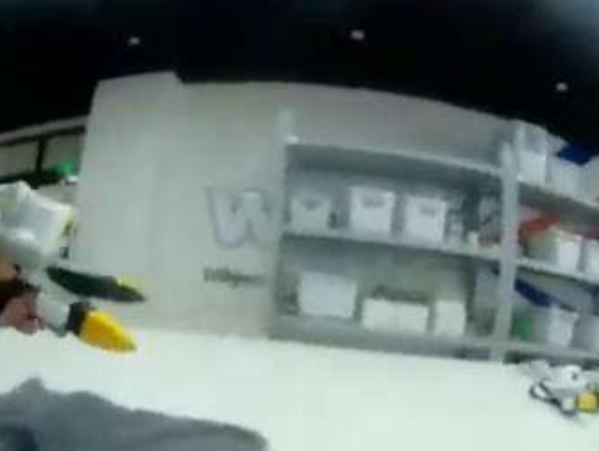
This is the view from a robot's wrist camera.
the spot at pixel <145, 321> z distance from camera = 2.75m
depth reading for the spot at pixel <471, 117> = 3.09m
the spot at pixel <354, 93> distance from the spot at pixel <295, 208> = 1.31m
